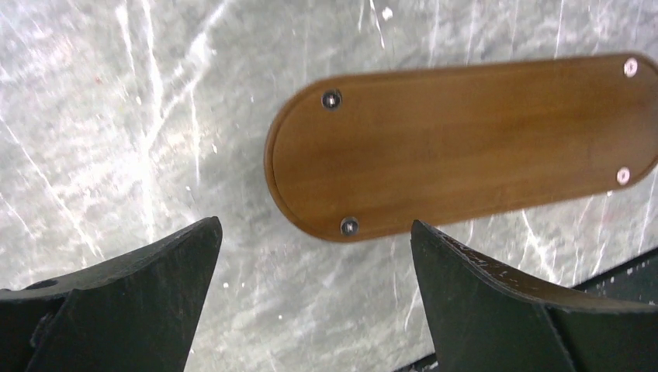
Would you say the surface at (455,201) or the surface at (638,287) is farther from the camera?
the surface at (638,287)
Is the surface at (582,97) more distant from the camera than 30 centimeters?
no
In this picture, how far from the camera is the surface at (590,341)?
5.0 centimeters
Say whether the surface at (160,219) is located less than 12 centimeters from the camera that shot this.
no
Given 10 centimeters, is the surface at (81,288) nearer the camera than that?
yes
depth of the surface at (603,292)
30.0 centimeters
